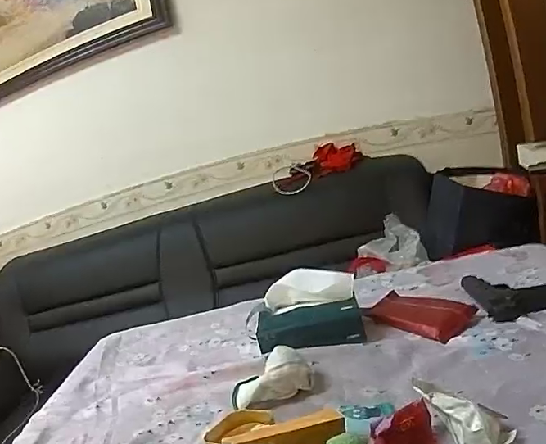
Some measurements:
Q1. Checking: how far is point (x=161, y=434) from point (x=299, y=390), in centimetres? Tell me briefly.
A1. In the real scene, point (x=161, y=434) and point (x=299, y=390) are separated by 17.6 centimetres, point to point.

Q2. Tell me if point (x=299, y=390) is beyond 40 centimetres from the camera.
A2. Yes.

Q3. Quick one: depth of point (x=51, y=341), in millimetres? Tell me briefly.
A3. Point (x=51, y=341) lies at roughly 1810 millimetres from the camera.

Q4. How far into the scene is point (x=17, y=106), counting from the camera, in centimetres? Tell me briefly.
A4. Looking through the camera, point (x=17, y=106) is about 199.8 centimetres away.

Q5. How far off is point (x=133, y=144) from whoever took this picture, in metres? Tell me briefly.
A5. Relative to the camera, point (x=133, y=144) sits at a depth of 1.996 metres.

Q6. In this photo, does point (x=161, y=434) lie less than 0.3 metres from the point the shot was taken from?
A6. No.

